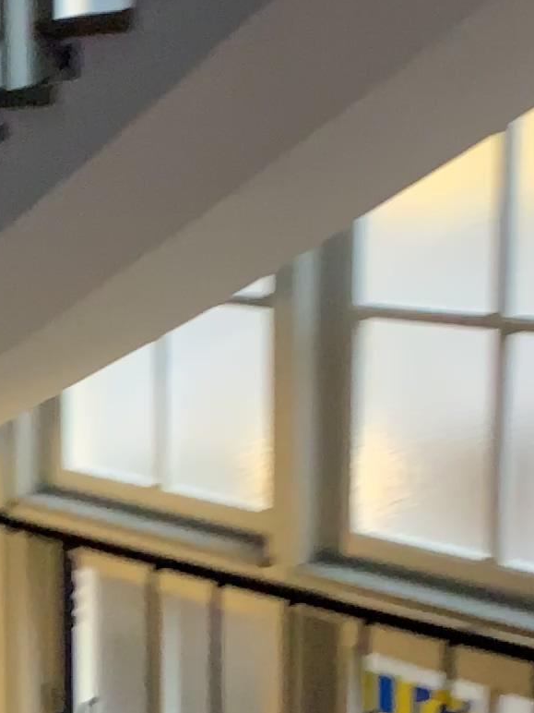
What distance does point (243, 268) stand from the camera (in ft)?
14.8

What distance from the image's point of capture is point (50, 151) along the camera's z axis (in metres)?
3.61

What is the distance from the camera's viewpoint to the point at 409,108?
3615mm

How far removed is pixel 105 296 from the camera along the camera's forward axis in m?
4.26

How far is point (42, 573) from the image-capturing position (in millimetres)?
2574

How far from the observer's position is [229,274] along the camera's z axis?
4.52 m
